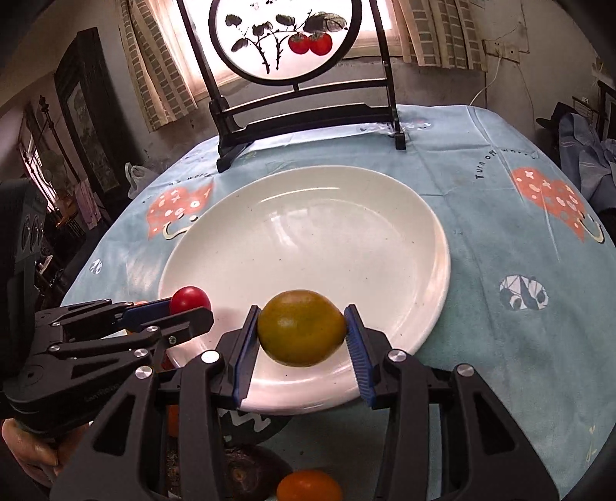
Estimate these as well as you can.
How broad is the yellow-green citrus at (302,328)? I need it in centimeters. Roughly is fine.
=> Approximately 4 cm
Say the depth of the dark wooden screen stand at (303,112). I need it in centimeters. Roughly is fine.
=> Approximately 40 cm
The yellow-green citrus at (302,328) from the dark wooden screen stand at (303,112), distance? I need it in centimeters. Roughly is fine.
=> Approximately 43 cm
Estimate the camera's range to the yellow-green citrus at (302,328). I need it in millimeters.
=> Approximately 95 mm
